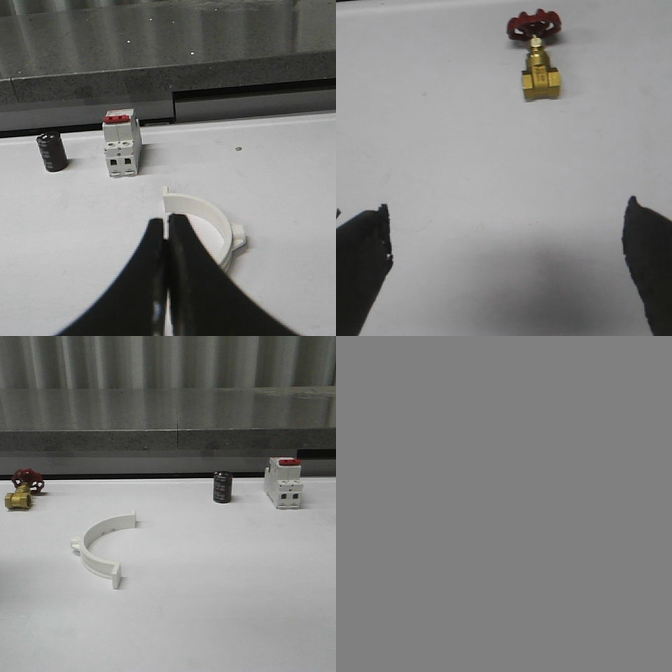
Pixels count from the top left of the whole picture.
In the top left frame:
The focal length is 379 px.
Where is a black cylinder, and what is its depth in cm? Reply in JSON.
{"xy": [53, 151], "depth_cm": 48.8}
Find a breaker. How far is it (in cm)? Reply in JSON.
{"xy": [121, 143], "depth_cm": 45.9}
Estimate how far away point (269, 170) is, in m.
0.453
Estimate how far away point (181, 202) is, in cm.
39.4
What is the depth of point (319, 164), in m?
0.452
